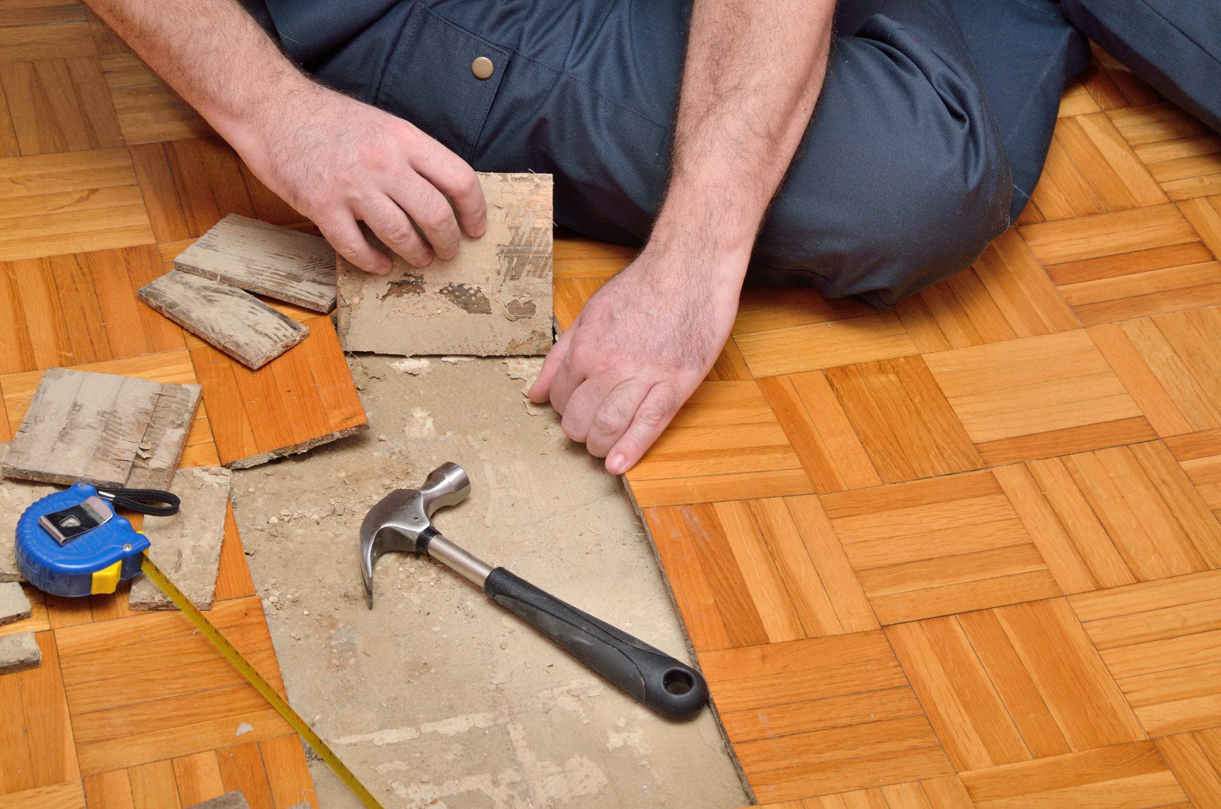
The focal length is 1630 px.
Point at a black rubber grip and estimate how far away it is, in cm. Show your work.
Position in the image: (603, 648)
Endpoints: (488, 577), (701, 706)
Size in pixels = sqrt((701 - 488)^2 + (706 - 577)^2) = 249 px
Physical size ≈ 14.6 cm
Depth = focal length * physical size / size in pixels = 1630 * 14.6 / 249 = 95.6 cm
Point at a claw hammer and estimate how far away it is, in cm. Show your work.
Position in the image: (526, 598)
Endpoints: (375, 505), (699, 707)
Size in pixels = sqrt((699 - 375)^2 + (707 - 505)^2) = 382 px
Physical size ≈ 22.8 cm
Depth = focal length * physical size / size in pixels = 1630 * 22.8 / 382 = 97.3 cm
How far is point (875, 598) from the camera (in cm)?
101.0
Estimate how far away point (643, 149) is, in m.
1.14
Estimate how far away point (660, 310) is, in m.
1.05
